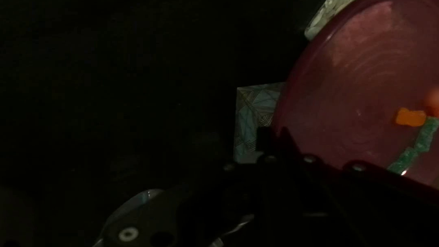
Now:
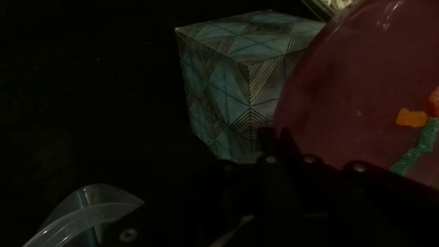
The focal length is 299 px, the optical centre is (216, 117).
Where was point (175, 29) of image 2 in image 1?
[237, 88]
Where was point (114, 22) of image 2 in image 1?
[195, 82]
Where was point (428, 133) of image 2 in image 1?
moved
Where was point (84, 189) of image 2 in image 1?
[148, 191]
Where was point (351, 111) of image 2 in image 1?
moved
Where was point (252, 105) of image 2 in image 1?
hidden
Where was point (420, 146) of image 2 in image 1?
moved
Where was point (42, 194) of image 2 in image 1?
[119, 191]
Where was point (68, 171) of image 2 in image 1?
[140, 178]
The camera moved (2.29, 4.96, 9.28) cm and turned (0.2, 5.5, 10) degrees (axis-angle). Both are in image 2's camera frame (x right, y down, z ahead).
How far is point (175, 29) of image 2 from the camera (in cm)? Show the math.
Same point in image 1: (237, 88)
Lens distortion: small
Corrected for the turn = (237, 88) rotated by (-0.2, -5.5, -10) degrees = (203, 88)
Parallax in y = 88 - 29 = 59 px
Pixels from centre = 88 - 117 = -29 px
Depth = (focal length × move down - pixels from centre × move ahead) / parallax = (299 × 4.96 - (-29) × 9.28) / 59 = (1483.04 - (-269.12)) / 59 = 1752.16 / 59 = 29.7 cm
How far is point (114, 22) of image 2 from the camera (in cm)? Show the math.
Same point in image 1: (195, 82)
Lens distortion: small
Corrected for the turn = (195, 82) rotated by (-0.2, -5.5, -10) degrees = (160, 89)
Parallax in y = 89 - 22 = 67 px
Pixels from centre = 89 - 117 = -28 px
Depth = (focal length × move down - pixels from centre × move ahead) / parallax = (299 × 4.96 - (-28) × 9.28) / 67 = (1483.04 - (-259.84)) / 67 = 1742.88 / 67 = 26.0 cm
